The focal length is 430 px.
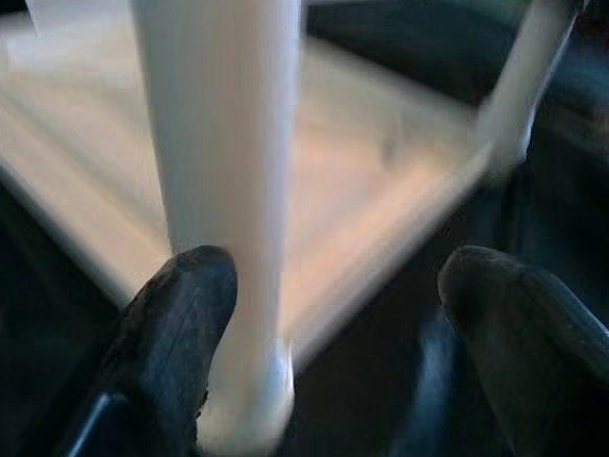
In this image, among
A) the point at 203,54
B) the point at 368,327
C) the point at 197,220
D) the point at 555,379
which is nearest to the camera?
the point at 555,379

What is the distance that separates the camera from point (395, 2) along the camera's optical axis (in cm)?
75.2

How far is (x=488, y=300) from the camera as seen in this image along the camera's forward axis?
0.08 metres

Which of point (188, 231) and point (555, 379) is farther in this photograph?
point (188, 231)

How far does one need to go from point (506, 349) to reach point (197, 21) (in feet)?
0.28

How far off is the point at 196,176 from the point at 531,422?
84 mm

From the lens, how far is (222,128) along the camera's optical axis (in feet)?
0.31

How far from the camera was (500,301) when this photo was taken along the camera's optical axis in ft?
0.26

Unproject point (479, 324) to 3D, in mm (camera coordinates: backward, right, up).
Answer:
(-88, 36, -20)

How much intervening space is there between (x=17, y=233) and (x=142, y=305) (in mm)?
247

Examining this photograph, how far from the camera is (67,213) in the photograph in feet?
0.87

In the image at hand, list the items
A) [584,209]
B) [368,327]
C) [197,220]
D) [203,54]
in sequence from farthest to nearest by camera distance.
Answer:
1. [584,209]
2. [368,327]
3. [197,220]
4. [203,54]

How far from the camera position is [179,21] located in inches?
3.27

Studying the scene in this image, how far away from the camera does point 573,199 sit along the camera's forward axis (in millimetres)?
354

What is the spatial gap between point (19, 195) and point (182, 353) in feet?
0.88

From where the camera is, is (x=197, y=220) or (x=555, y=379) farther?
(x=197, y=220)

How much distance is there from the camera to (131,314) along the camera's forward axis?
68 millimetres

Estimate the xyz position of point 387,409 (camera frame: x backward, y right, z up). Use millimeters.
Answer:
(-222, 43, -93)

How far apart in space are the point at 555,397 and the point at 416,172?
0.28m

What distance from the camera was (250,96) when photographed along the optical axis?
0.301 ft

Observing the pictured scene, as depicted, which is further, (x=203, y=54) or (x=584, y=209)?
(x=584, y=209)

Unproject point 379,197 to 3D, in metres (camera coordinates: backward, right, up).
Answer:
(-0.301, 0.053, 0.022)

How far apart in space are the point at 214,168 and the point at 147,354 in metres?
0.05
